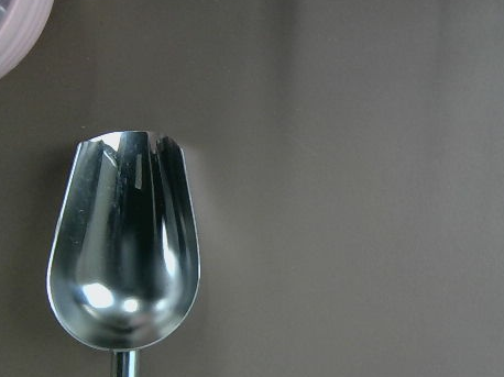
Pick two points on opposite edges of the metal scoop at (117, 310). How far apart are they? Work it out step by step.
Actual size ~ 8.7 cm
Endpoints: (47, 294), (180, 325)
Apparent size = sqrt((180 - 47)**2 + (325 - 294)**2) = 137 px
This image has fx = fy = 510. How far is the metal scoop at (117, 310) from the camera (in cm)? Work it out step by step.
Distance from the camera = focal length * actual size / apparent size = 510 * 8.7 / 137 = 32.4 cm
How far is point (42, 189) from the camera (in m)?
0.360
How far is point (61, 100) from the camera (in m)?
0.355
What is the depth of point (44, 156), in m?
0.358
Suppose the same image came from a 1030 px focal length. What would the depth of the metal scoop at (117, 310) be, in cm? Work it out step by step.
Distance from the camera = focal length * actual size / apparent size = 1030 * 8.7 / 137 = 65.4 cm
